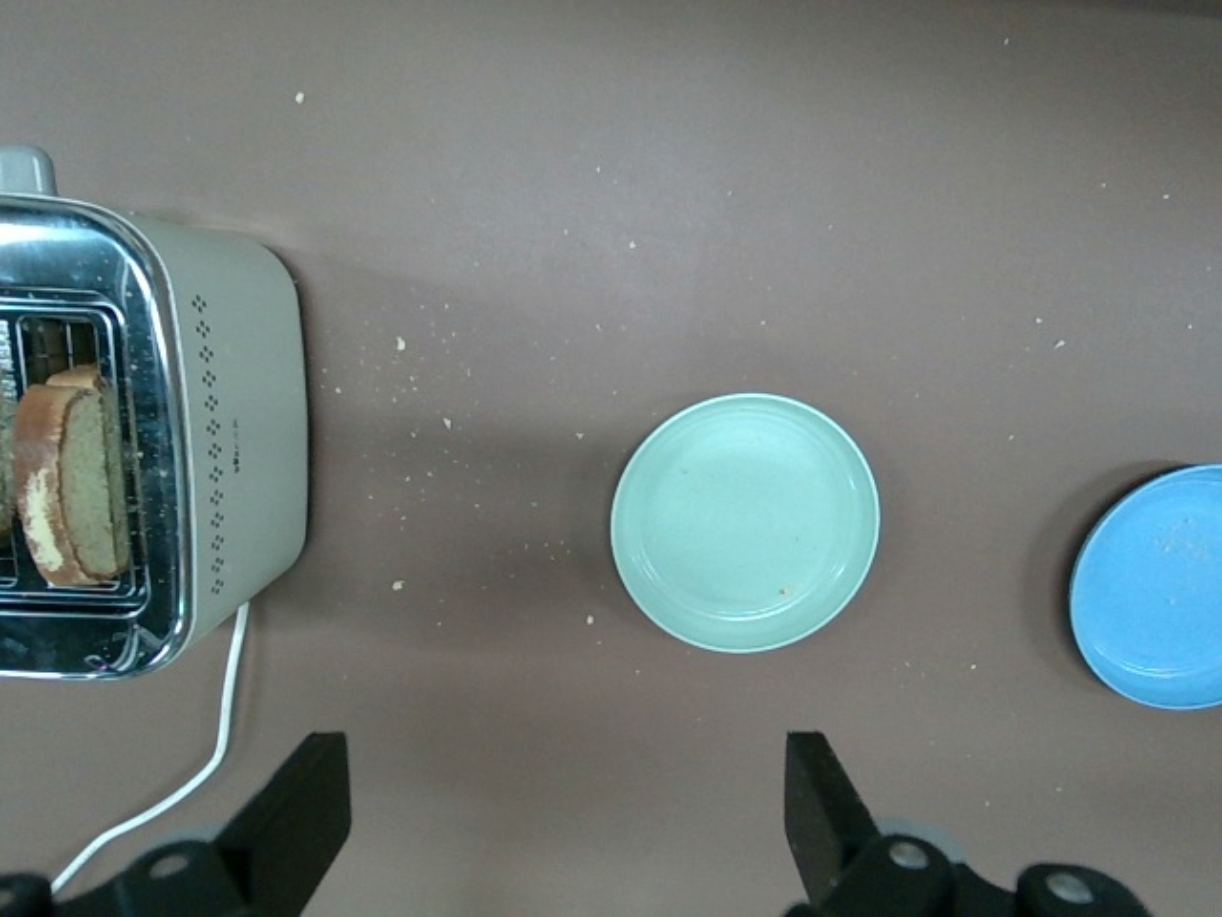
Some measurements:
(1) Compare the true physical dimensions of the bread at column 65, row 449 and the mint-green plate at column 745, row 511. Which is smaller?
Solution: The bread.
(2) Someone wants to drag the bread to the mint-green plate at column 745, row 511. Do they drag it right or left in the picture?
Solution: Right.
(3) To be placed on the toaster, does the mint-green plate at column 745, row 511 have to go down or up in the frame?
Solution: Up.
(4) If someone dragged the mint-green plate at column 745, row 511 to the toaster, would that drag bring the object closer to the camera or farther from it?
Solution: Closer.
